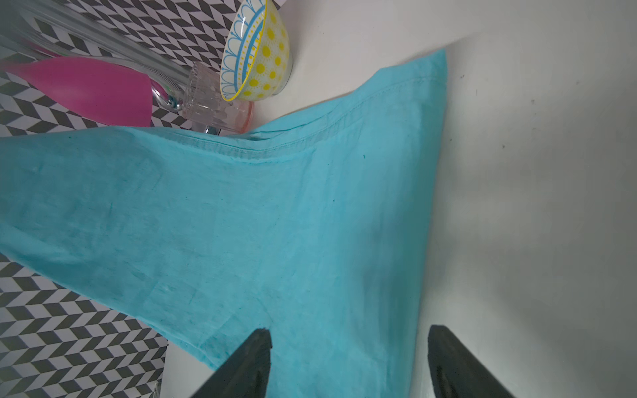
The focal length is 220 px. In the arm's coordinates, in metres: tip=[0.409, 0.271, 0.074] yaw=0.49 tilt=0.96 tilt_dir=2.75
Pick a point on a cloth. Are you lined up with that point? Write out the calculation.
Cloth: pixel (222, 236)
Where the gripper would land if it went straight down: (401, 312)
Gap right in the picture ≈ -0.203 m
Gap up in the picture ≈ 0.051 m
Picture right, in the arm's axes = (cos(yaw), sin(yaw)) = (cos(0.49), sin(0.49)) = (0.882, 0.471)
Picture up, in the arm's axes = (-sin(yaw), cos(yaw)) = (-0.471, 0.882)
Move = gap right * picture right + gap up * picture up = -0.203 * (0.882, 0.471) + 0.051 * (-0.471, 0.882) = (-0.203, -0.051) m
Target = tip + move = (0.409, 0.271) + (-0.203, -0.051) = (0.206, 0.220) m
Distance to move = sqrt((-0.203)^2 + (-0.051)^2) = 0.209 m
Lined up (within 0.02 m)? 0.209 >= 0.02, so no
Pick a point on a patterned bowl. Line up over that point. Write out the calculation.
Patterned bowl: pixel (257, 58)
Where the gripper would land if it went straight down: (401, 312)
Gap right in the picture ≈ -0.122 m
Gap up in the picture ≈ 0.219 m
Picture right, in the arm's axes = (cos(yaw), sin(yaw)) = (cos(0.49), sin(0.49)) = (0.882, 0.471)
Picture up, in the arm's axes = (-sin(yaw), cos(yaw)) = (-0.471, 0.882)
Move = gap right * picture right + gap up * picture up = -0.122 * (0.882, 0.471) + 0.219 * (-0.471, 0.882) = (-0.211, 0.136) m
Target = tip + move = (0.409, 0.271) + (-0.211, 0.136) = (0.198, 0.407) m
Distance to move = sqrt((-0.211)^2 + 0.136^2) = 0.251 m
Already lined up (within 0.02 m)? 0.251 >= 0.02, so no
